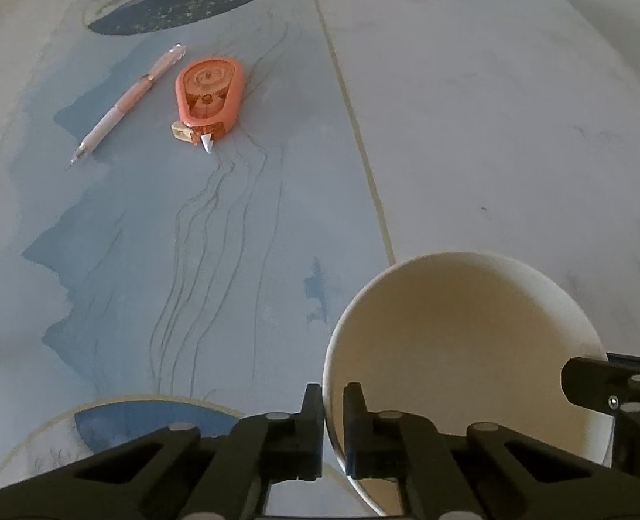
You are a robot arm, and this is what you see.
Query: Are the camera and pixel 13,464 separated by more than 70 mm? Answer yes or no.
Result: Yes.
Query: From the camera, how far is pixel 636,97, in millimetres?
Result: 323 mm.
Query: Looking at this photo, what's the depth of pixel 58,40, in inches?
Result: 15.2 in.
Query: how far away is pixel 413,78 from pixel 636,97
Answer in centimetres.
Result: 23.3 cm.
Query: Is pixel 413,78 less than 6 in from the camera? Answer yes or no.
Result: No.
